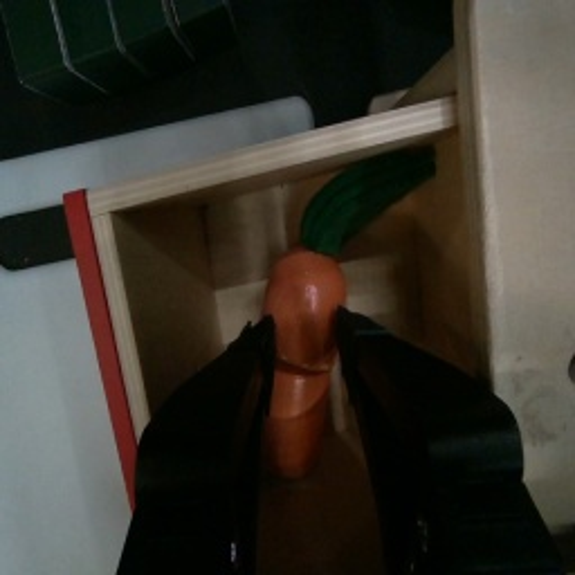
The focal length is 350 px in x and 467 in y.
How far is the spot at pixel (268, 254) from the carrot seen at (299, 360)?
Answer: 2.2 inches
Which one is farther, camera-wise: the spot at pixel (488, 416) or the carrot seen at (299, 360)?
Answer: the carrot seen at (299, 360)
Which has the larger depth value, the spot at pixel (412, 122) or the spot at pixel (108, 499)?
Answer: the spot at pixel (108, 499)
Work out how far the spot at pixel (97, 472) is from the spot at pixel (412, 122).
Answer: 8.0 inches
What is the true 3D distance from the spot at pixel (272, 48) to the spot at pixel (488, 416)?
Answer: 6.6 inches
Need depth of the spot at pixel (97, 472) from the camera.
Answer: 7.7 inches
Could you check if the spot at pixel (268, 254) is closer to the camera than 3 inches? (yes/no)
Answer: no
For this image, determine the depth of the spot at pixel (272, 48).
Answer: 7.2 inches
